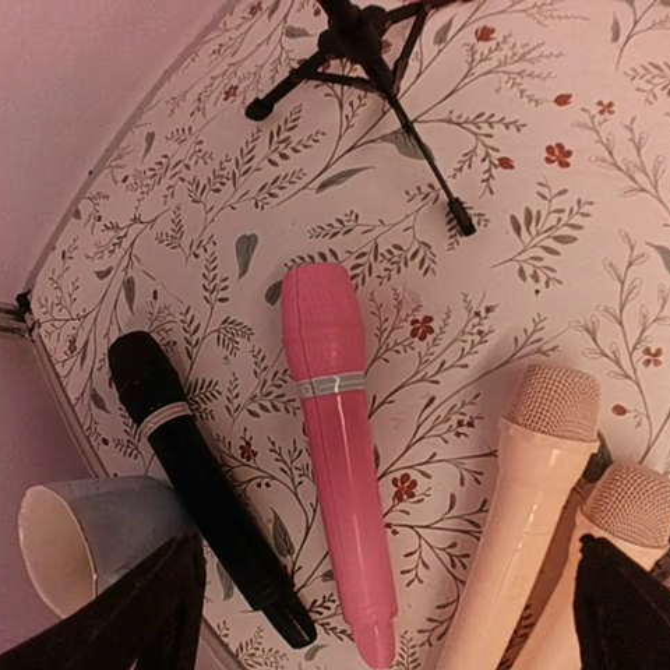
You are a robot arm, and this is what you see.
From the tips of the fingers, how far forward along the approach axis is the cup near (87, 529)? A rough figure will do.
3 in
From the tips of the fingers, how far forward along the approach axis is the pink microphone near (320, 303)?
A. 4 in
B. 6 in
C. 3 in
B.
From the tips of the fingers, how far forward along the approach axis is the stand near (353, 35)?
A. 4 in
B. 8 in
B.
From the tips of the fingers, how far forward along the approach axis is the black mic near (145, 377)?
A. 15 in
B. 3 in
C. 7 in
C.
The cup near (87, 529), left or right of the fingertips, and how much?
A. right: 6 in
B. left: 6 in
B.
